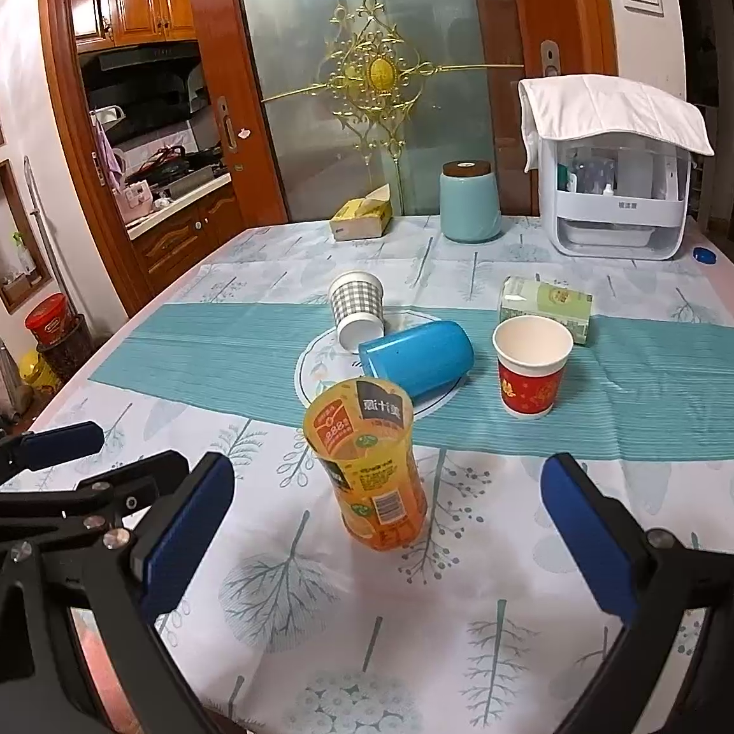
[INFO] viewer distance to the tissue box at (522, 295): 40.7 cm
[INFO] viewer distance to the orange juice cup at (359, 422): 24.5 cm
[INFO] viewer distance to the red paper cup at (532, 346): 33.5 cm
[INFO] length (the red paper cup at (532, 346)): 9.3 cm
